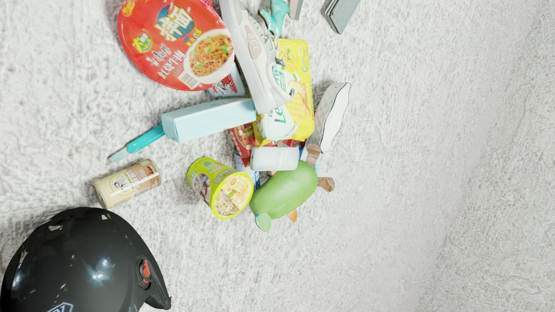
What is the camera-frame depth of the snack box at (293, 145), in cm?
105.7
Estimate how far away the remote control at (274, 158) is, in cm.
90.8
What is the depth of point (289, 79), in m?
0.852
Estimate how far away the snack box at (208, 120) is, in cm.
79.1
